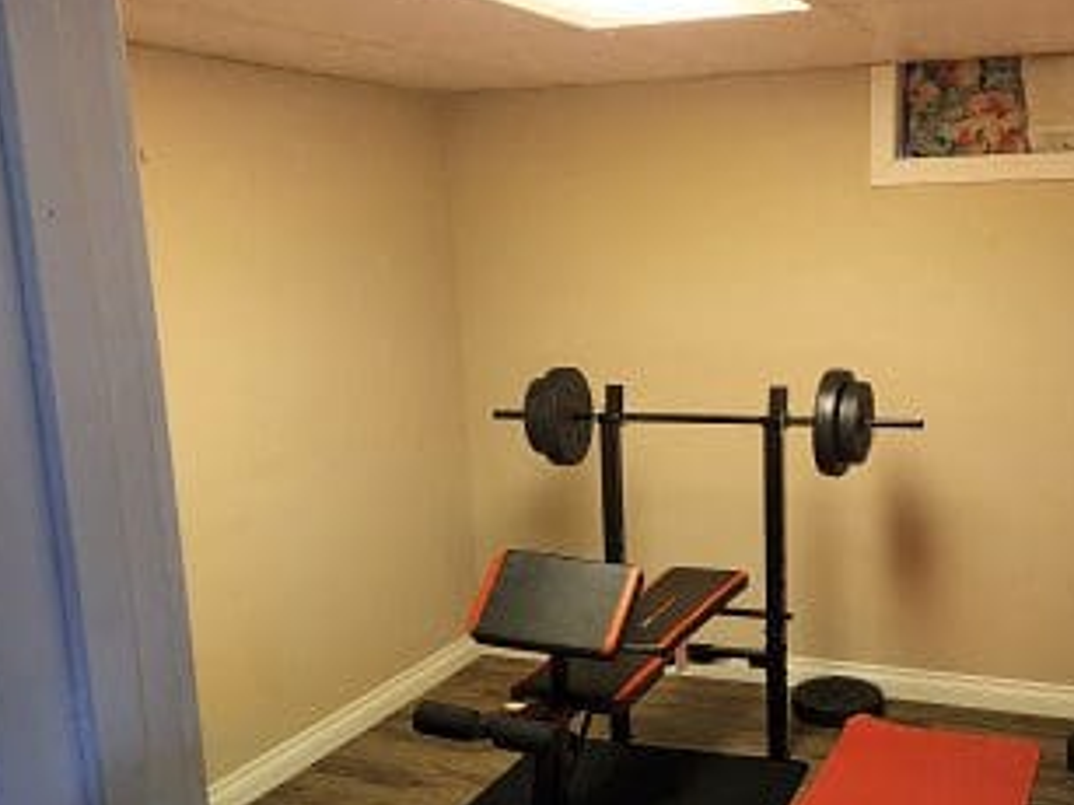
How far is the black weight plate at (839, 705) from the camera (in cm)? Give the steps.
Edge pixels: (790, 702), (887, 702)
True size ~ 32.1 cm
Size in the image = 887 - 790 = 97 px
Focal length ~ 1210 px
Depth = focal length * true size / size in the image = 1210 * 32.1 / 97 = 400.4 cm
